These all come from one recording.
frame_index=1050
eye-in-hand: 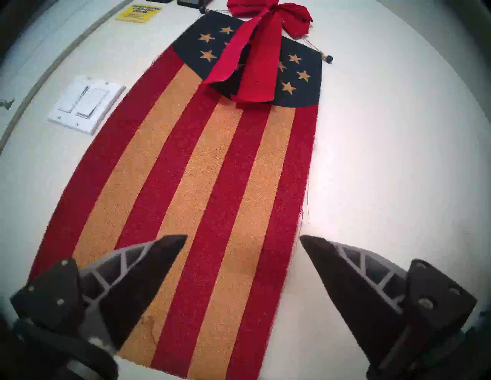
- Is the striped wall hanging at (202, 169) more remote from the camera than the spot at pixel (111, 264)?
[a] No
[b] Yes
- b
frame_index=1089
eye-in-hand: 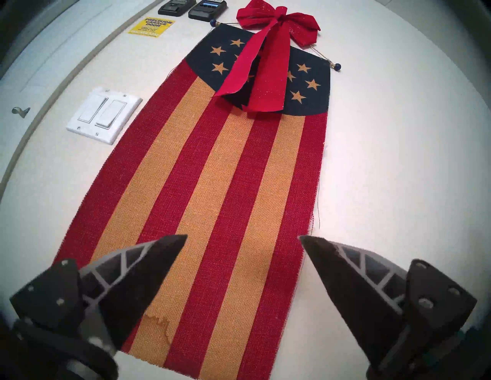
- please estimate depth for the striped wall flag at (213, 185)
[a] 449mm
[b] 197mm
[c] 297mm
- c
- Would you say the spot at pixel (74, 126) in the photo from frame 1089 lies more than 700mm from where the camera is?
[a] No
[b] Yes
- a
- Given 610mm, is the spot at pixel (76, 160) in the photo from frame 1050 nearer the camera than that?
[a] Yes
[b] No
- a
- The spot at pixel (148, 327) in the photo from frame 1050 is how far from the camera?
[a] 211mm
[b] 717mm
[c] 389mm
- a
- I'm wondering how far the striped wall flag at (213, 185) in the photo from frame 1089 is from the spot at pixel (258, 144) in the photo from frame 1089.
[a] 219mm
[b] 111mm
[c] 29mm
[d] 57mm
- b
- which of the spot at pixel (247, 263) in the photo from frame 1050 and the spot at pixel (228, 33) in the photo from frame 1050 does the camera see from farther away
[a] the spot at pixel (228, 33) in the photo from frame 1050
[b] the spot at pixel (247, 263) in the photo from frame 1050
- a
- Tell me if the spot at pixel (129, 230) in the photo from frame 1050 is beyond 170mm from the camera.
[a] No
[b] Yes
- b
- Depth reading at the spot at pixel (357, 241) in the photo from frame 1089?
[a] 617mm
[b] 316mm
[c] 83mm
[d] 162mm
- b
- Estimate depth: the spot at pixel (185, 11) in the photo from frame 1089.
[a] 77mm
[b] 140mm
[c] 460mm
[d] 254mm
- c
